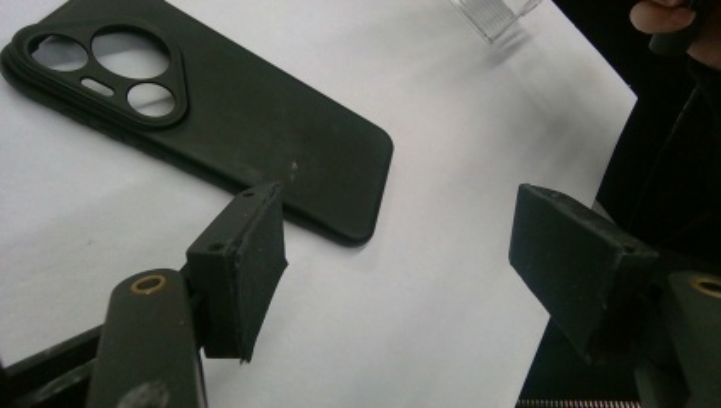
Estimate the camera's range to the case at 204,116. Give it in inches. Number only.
6.5
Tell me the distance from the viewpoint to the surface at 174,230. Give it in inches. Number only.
5.8
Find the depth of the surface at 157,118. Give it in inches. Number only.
5.9
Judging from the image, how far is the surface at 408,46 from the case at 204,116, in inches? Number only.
7.1
